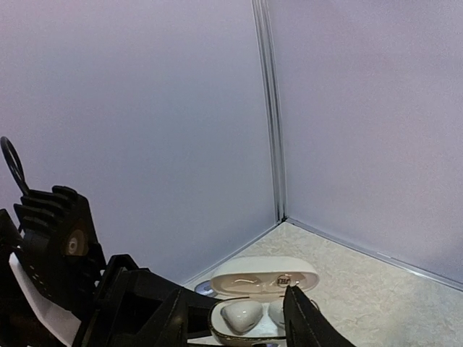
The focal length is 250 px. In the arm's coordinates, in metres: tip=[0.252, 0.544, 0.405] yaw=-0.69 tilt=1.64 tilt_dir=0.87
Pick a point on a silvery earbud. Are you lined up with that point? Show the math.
Silvery earbud: at (241, 316)
Going straight down, the gripper lands at: (239, 313)
Offset right in the image ≈ 0.001 m
Offset up in the image ≈ -0.002 m
Image right, in the arm's axes = (cos(yaw), sin(yaw)) = (cos(-0.69), sin(-0.69)) = (0.771, -0.637)
Image up, in the arm's axes = (-sin(yaw), cos(yaw)) = (0.637, 0.771)
Move = offset right × image right + offset up × image up = 0.001 × (0.771, -0.637) + (-0.002) × (0.637, 0.771) = (-0.001, -0.002) m
Goal = tip + move = (0.252, 0.544) + (-0.001, -0.002) = (0.251, 0.542) m
Distance to move = √((-0.001)² + (-0.002)²) = 0.002 m
Lined up (within 0.02 m)? 0.002 < 0.02, so yes
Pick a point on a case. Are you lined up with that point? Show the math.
Case: at (257, 278)
Going straight down, the gripper lands at: (239, 313)
Offset right in the image ≈ 0.010 m
Offset up in the image ≈ 0.013 m
Image right, in the arm's axes = (cos(yaw), sin(yaw)) = (cos(-0.69), sin(-0.69)) = (0.771, -0.637)
Image up, in the arm's axes = (-sin(yaw), cos(yaw)) = (0.637, 0.771)
Move = offset right × image right + offset up × image up = 0.010 × (0.771, -0.637) + 0.013 × (0.637, 0.771) = (0.016, 0.004) m
Goal = tip + move = (0.252, 0.544) + (0.016, 0.004) = (0.268, 0.548) m
Distance to move = √(0.016² + 0.004²) = 0.016 m
Lined up (within 0.02 m)? 0.016 < 0.02, so yes
